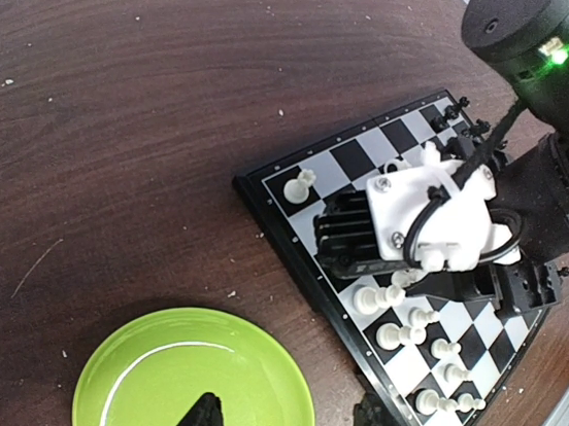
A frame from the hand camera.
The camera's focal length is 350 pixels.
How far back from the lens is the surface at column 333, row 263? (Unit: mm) 147 millimetres
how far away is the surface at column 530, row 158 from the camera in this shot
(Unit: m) 0.139 metres
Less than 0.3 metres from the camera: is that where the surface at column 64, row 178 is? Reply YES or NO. YES
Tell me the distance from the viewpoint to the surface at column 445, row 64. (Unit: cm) 41.3 centimetres
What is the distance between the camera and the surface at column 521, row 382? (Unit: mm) 273 millimetres
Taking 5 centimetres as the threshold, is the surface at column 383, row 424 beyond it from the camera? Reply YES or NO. YES
